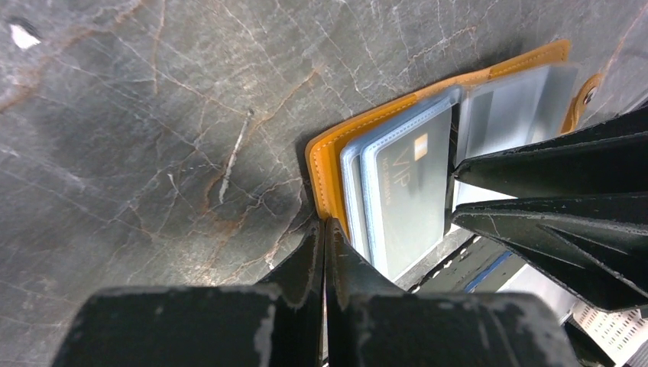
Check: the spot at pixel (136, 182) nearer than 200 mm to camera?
yes
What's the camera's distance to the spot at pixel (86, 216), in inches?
around 3.8 in
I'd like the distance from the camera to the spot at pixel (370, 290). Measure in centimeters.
around 7.3 cm
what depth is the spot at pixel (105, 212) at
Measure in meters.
around 0.099 m
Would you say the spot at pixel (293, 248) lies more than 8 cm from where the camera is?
yes
